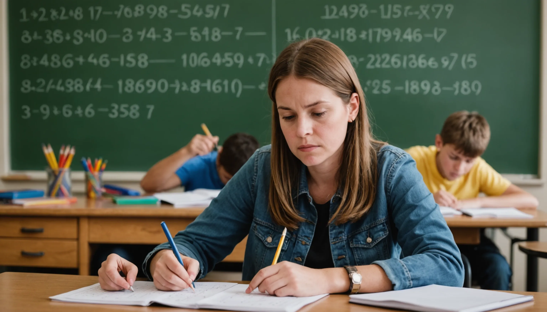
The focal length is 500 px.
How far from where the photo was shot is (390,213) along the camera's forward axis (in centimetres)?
121

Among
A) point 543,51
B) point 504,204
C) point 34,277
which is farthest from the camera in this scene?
point 543,51

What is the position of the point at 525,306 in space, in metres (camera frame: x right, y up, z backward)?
(0.44, -0.26, -0.87)

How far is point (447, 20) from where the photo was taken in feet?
10.3

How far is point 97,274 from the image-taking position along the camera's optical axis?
230cm

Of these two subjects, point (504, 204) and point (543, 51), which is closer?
point (504, 204)

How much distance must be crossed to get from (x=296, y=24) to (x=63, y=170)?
5.49 feet

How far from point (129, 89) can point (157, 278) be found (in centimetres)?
258

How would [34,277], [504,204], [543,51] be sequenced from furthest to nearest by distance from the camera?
[543,51] → [504,204] → [34,277]

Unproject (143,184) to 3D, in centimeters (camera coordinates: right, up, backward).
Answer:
(-74, -16, -288)

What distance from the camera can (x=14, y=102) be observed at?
3477 millimetres

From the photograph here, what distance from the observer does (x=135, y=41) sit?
338cm

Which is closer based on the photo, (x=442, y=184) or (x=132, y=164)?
(x=442, y=184)

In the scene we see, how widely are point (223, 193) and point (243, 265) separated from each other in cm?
21

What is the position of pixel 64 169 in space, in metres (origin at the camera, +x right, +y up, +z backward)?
(-1.09, -0.07, -2.63)

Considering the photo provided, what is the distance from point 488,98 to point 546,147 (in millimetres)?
442

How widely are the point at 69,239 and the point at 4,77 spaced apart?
5.90ft

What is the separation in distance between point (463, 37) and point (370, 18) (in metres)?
0.59

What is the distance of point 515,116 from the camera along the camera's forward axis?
3.08 meters

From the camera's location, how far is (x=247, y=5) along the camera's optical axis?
3.29 metres

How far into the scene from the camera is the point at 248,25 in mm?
3289

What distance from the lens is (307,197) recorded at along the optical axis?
1.28 metres
